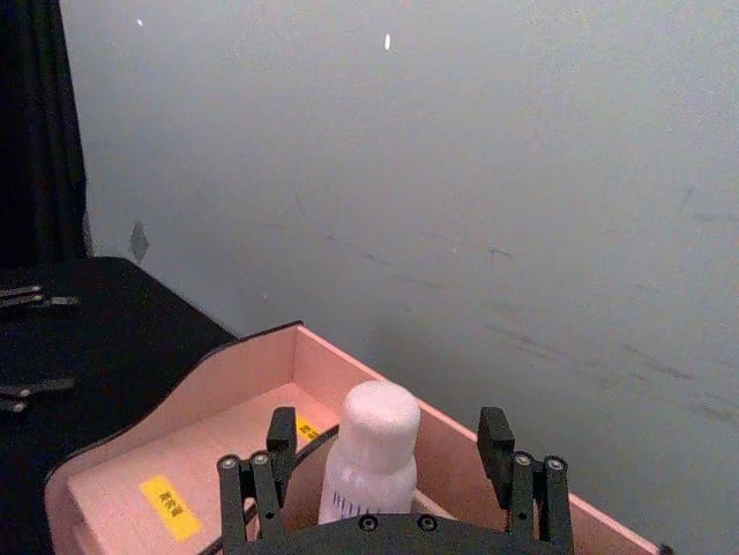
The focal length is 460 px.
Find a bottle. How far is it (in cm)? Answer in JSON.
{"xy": [372, 457], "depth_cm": 19.4}
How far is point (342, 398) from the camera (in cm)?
34.6
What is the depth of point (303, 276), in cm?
50.0
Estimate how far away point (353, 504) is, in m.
0.20
